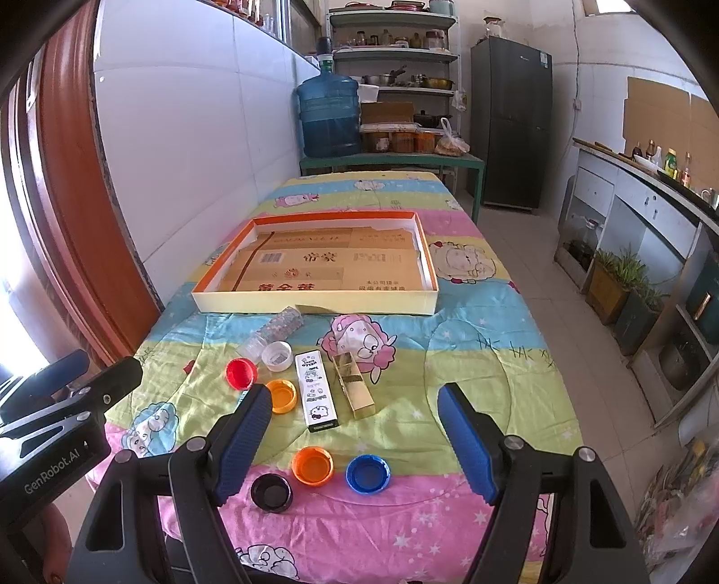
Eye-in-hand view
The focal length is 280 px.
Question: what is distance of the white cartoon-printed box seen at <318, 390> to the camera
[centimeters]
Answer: Around 22.6 cm.

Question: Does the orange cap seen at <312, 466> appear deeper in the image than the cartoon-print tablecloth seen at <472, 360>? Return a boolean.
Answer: False

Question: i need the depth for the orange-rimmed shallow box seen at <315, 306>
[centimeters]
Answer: Around 30.4 cm.

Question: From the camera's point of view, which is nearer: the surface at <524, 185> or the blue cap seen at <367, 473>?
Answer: The blue cap seen at <367, 473>.

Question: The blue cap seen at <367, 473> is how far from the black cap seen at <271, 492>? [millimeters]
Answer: Around 74 mm.

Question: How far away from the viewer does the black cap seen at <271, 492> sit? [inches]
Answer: Around 6.6 in.

